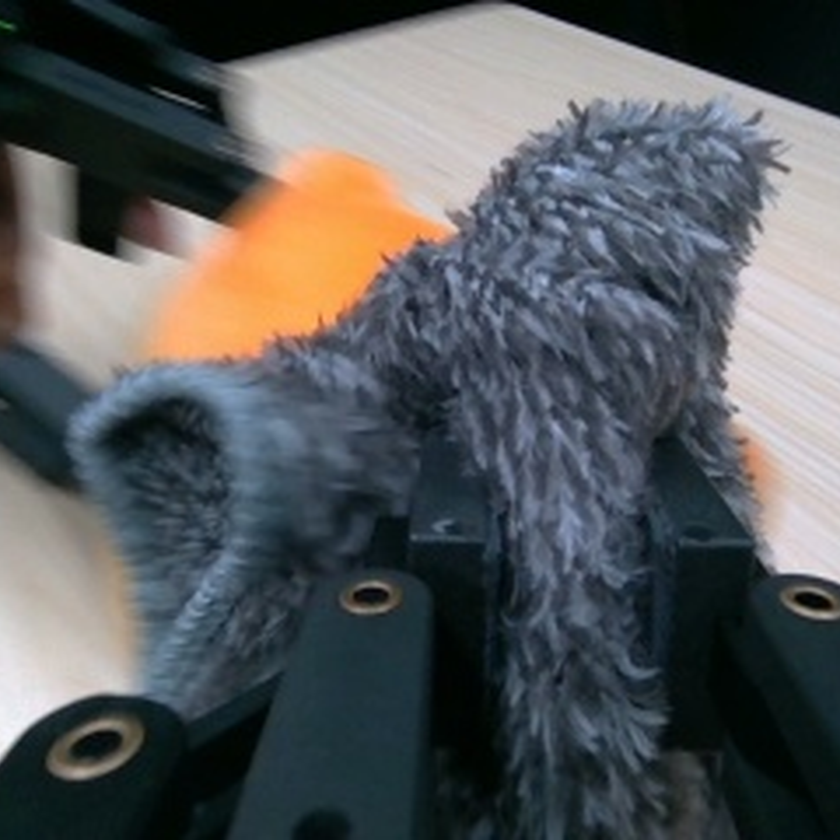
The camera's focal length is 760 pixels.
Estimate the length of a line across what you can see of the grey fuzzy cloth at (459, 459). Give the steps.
Physical span ≈ 8.7 cm
Edge pixels: (74, 433), (748, 479)
Span in the image = sqrt((748 - 74)^2 + (479 - 433)^2) = 676 px
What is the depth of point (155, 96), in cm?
17.9
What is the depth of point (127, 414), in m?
0.097
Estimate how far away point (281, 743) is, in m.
0.052
